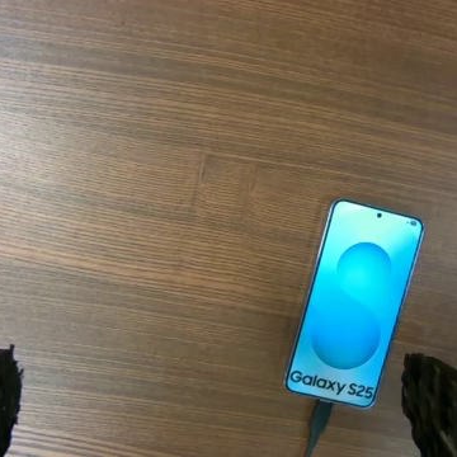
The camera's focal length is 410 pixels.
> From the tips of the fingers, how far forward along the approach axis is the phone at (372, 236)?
Roughly 0.194 meters ahead of the tips.
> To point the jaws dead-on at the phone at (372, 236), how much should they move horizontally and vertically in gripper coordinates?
Shift 0.111 meters to the right and 0.063 meters down.
